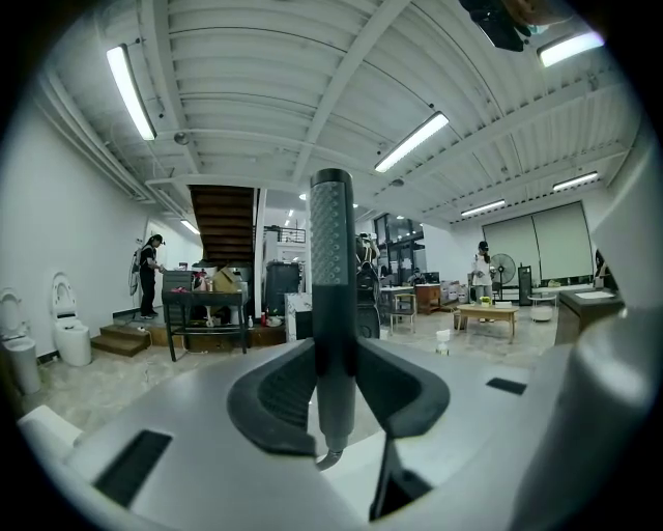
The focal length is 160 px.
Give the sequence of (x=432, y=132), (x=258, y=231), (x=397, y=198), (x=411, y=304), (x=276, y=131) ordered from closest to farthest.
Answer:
(x=432, y=132)
(x=276, y=131)
(x=258, y=231)
(x=411, y=304)
(x=397, y=198)

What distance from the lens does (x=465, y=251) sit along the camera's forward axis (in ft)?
14.424

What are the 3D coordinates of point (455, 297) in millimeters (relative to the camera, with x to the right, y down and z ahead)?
(3904, 1031, 4129)

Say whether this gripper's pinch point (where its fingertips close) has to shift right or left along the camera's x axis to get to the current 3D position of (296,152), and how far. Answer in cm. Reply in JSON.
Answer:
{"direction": "left", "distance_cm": 53.1}

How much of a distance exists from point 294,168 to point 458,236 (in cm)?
561.7

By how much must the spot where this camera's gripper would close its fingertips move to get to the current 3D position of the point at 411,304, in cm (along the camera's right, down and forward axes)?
(167.8, 78.6, 291.6)

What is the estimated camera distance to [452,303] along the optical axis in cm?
387.8

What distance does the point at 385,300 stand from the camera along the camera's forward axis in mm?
2940

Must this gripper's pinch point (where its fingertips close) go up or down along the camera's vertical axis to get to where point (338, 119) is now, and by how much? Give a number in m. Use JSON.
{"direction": "up", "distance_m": 1.796}

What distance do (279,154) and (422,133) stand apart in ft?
6.395

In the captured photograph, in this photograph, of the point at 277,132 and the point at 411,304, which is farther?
the point at 411,304

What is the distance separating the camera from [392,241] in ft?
19.067

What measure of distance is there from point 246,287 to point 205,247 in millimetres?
1916

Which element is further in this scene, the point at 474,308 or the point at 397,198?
the point at 397,198

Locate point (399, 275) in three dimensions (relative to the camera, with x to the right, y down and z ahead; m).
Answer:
(2.575, 0.411, 5.659)

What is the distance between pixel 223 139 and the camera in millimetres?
1527

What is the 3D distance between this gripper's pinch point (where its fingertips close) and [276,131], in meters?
2.417

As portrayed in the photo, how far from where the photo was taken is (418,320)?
3048 mm

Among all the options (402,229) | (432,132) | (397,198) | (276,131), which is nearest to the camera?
(432,132)

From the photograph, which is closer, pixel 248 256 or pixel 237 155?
pixel 237 155

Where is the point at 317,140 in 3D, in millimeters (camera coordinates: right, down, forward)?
(-194, -1702, 1806)

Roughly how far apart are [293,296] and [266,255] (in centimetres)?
188.8

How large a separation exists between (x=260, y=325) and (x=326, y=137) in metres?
2.856

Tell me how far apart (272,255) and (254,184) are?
1.655m

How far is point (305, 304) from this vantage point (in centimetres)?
196.3

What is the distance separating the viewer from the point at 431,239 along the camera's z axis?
5481 millimetres

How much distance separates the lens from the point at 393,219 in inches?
226.04
